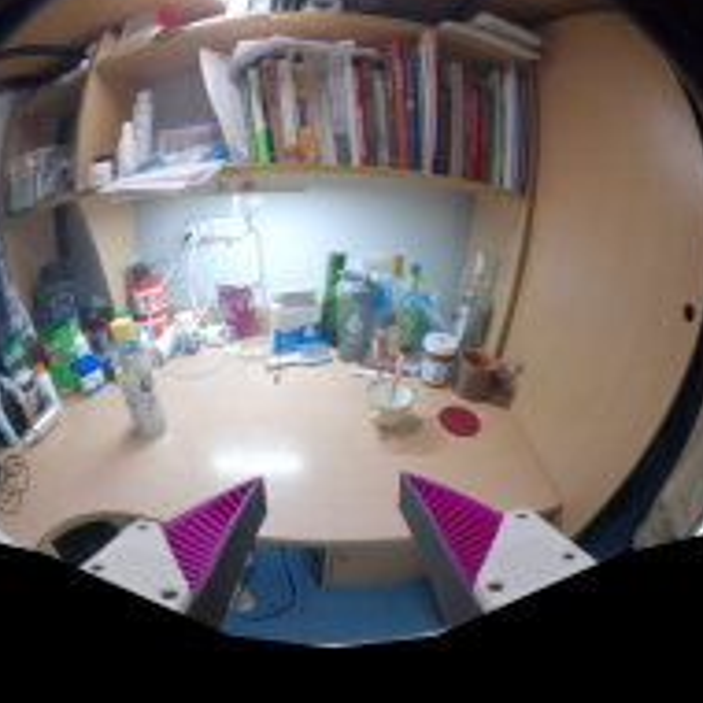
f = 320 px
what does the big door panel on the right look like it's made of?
light wood or wood laminate

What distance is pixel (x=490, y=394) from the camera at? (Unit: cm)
74

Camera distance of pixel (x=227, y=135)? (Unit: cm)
48

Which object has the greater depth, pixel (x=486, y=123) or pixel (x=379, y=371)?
pixel (x=379, y=371)

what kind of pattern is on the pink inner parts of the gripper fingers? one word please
stripes

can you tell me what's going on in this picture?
a gripper with two pink and dark fingers is facing a cluttered desk with bottles, a cup and a mug on it, under a shelf full of books.

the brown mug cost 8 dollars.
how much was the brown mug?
the brown mug cost 8 dollars.

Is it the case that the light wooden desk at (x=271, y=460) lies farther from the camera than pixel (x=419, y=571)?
No.

